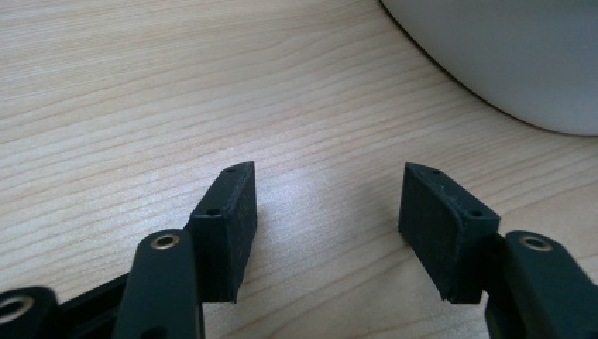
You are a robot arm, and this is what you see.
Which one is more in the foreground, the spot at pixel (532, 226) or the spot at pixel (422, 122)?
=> the spot at pixel (532, 226)
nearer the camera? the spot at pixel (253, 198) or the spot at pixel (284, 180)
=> the spot at pixel (253, 198)
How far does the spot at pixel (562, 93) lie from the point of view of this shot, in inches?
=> 4.5 inches
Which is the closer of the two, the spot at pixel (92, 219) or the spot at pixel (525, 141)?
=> the spot at pixel (92, 219)
